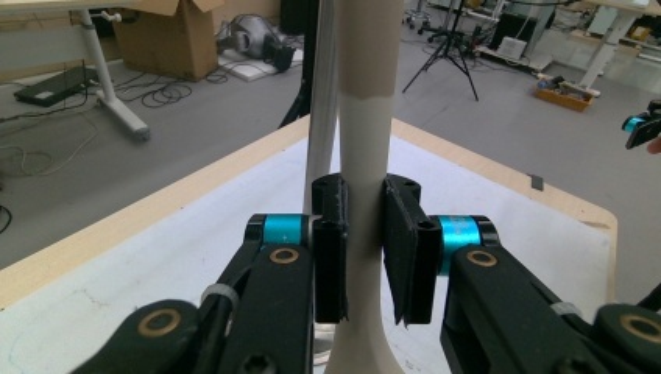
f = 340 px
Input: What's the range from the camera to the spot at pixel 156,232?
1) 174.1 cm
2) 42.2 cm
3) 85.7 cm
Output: 2
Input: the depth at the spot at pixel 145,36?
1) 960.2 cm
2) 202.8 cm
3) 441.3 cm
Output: 2
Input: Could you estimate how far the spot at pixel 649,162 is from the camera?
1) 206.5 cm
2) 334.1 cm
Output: 1
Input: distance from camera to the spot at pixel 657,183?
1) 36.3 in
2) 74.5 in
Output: 2
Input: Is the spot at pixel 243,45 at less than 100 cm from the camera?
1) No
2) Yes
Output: 1
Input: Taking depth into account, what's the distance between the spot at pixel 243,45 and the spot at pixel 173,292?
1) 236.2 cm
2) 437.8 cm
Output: 1
